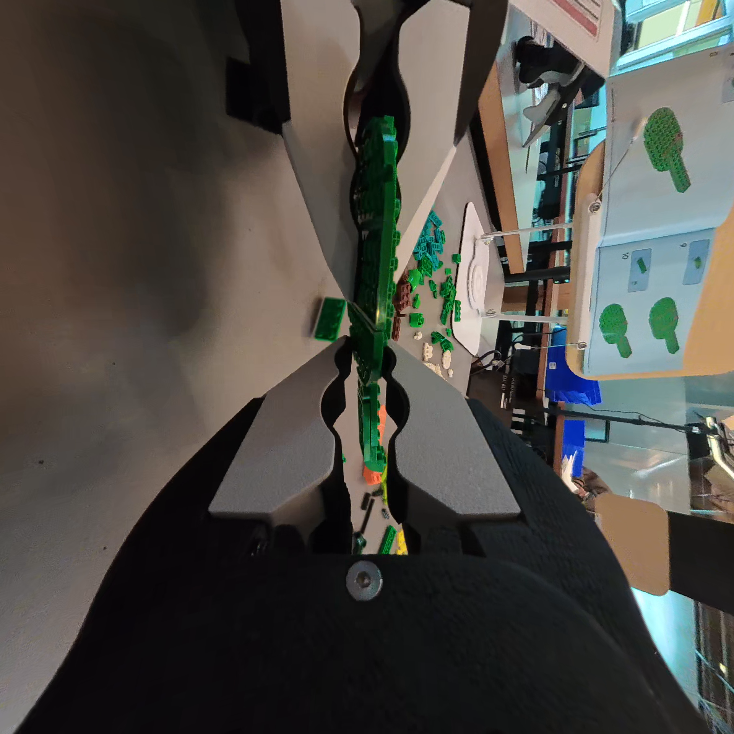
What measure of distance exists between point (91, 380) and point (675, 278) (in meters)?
0.598

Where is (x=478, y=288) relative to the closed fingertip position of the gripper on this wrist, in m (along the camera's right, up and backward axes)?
(0.198, 0.126, -0.392)

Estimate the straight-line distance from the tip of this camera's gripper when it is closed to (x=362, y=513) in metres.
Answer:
0.201

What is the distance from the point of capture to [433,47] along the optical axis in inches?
4.11

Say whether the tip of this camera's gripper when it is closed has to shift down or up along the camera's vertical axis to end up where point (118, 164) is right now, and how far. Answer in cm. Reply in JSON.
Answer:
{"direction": "up", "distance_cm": 6.6}

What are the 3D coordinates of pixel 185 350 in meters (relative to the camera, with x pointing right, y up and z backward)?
(-0.086, 0.008, -0.146)

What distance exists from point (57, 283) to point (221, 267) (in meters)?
0.064

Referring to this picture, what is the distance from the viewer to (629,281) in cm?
41.9

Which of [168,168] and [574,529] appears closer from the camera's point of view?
[574,529]

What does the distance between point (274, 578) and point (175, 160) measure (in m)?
0.169

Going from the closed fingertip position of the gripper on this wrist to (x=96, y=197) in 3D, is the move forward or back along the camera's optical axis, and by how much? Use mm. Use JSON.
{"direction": "back", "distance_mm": 38}

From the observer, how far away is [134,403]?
13.0 cm

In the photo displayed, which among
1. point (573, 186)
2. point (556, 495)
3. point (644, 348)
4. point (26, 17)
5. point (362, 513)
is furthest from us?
point (573, 186)

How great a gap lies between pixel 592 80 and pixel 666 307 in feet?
2.370

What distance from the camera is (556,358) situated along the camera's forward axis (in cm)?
178.8

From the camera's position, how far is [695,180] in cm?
35.2

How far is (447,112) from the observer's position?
0.364 feet

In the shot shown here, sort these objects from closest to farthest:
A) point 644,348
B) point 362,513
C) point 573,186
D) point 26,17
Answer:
point 26,17 → point 362,513 → point 644,348 → point 573,186

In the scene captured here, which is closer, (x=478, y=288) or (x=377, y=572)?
(x=377, y=572)

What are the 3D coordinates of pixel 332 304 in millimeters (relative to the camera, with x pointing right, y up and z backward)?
(-24, 44, -217)

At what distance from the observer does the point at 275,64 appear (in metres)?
0.096

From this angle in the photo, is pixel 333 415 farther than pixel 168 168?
No

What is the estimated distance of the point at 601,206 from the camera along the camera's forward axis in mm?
385

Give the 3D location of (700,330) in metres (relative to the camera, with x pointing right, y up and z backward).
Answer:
(0.465, 0.051, -0.429)

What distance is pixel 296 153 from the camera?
0.105 meters

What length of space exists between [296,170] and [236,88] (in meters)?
0.099

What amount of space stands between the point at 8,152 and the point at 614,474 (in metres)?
4.179
